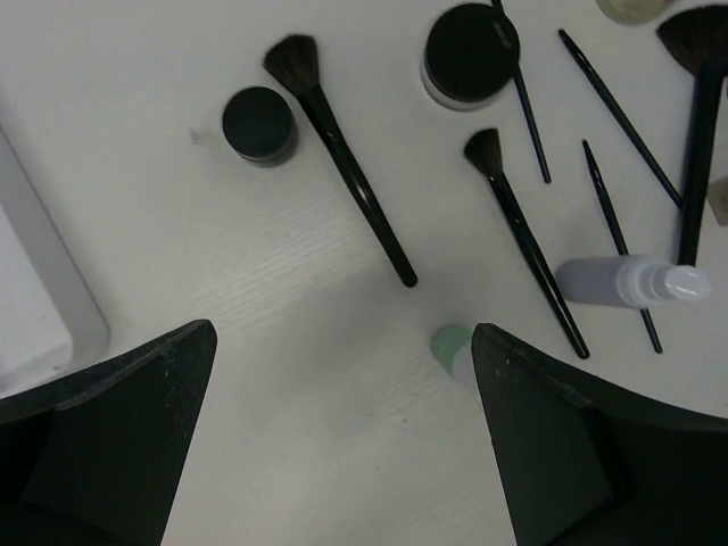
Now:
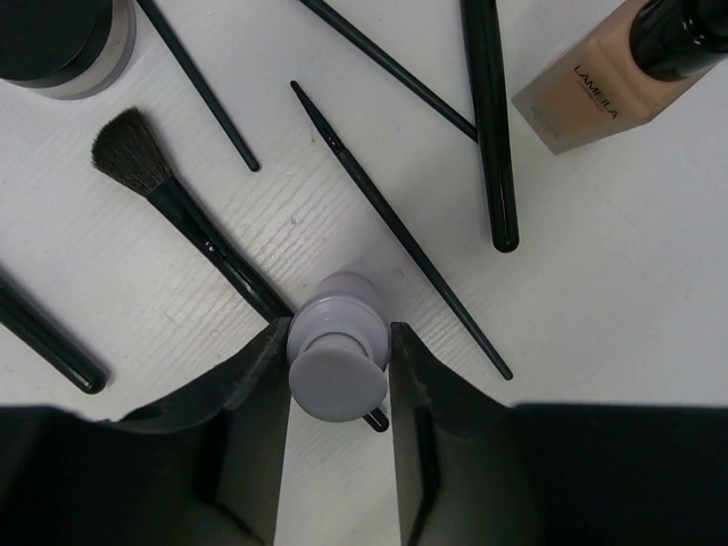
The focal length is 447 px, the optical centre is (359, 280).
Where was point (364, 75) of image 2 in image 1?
[625, 150]
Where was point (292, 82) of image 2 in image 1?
[584, 140]
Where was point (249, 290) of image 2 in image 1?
[527, 252]
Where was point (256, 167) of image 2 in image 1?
[548, 181]
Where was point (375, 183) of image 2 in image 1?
[613, 213]
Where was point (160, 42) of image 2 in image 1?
[517, 95]
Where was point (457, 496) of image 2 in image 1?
on the gripper
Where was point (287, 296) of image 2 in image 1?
[541, 263]
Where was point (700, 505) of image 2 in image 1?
on the gripper
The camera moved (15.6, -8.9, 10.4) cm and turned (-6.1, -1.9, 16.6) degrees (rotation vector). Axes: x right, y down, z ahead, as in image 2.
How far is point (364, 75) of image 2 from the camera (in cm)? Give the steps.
In image 1: (625, 150)
Lens distortion: small
Without the rotation = (625, 150) rotated by (6.1, 1.9, -16.6) degrees = (600, 15)
Shift in x = 600 − 364 = 236 px
Pixels from centre = 600 − 359 = 241 px
Depth = (focal length × move right − pixels from centre × move ahead) ÷ shift = (447 × 15.6 − 241 × 10.4) ÷ 236 = (6973.2 − 2506.4) ÷ 236 = 4466.8 ÷ 236 = 18.9 cm
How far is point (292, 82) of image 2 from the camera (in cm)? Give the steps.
In image 1: (584, 140)
Lens distortion: small
Without the rotation = (584, 140) rotated by (6.1, 1.9, -16.6) degrees = (554, 18)
Shift in x = 554 − 292 = 262 px
Pixels from centre = 554 − 359 = 195 px
Depth = (focal length × move right − pixels from centre × move ahead) ÷ shift = (447 × 15.6 − 195 × 10.4) ÷ 262 = (6973.2 − 2028) ÷ 262 = 4945.2 ÷ 262 = 18.9 cm
